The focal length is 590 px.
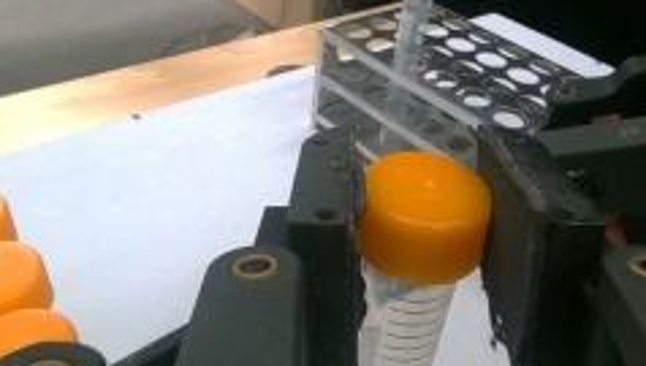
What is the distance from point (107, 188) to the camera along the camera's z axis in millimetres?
339

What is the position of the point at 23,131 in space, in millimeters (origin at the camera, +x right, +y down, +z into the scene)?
(-202, -35, 408)

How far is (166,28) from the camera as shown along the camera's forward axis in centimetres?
210.5

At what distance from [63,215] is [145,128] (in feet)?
0.297

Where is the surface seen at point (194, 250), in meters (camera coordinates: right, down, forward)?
(-0.065, 0.034, 0.306)

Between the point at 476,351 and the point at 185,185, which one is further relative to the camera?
the point at 185,185

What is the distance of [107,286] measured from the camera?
0.930 feet

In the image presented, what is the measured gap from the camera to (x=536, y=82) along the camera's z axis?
12.90 inches

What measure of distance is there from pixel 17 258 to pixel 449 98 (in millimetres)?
226

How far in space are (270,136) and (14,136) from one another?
0.171m

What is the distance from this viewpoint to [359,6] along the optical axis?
5.184 ft

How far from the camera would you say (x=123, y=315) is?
0.271 metres

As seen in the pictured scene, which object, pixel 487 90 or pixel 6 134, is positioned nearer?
pixel 487 90

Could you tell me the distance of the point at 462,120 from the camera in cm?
29.9

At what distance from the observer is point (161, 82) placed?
476 mm

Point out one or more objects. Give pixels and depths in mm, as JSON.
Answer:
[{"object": "orange cap", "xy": [424, 215], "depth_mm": 80}, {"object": "metal tube rack", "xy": [460, 74], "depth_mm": 329}]

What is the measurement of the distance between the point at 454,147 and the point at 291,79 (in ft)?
0.572
